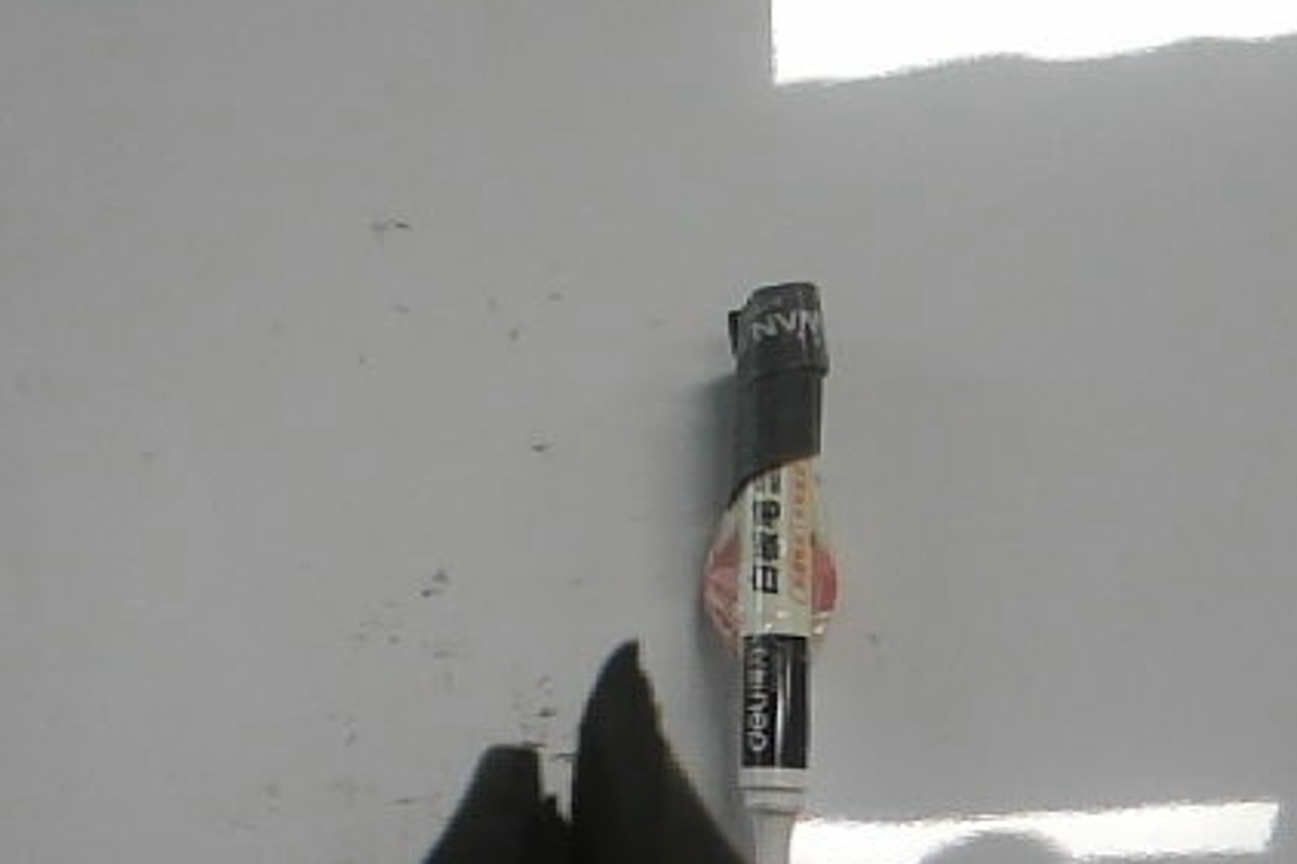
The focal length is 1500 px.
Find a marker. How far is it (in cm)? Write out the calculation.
Pixel: (782, 573)
Opposite edges: (770, 288), (792, 838)
Size in pixels = √((792 − 770)² + (838 − 288)²) = 550 px
Real size ≈ 12.1 cm
Depth = focal length × real size ÷ size in pixels = 1500 × 12.1 ÷ 550 = 33.0 cm
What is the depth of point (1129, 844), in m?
0.330
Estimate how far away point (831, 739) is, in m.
0.341
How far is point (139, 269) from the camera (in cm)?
38.0
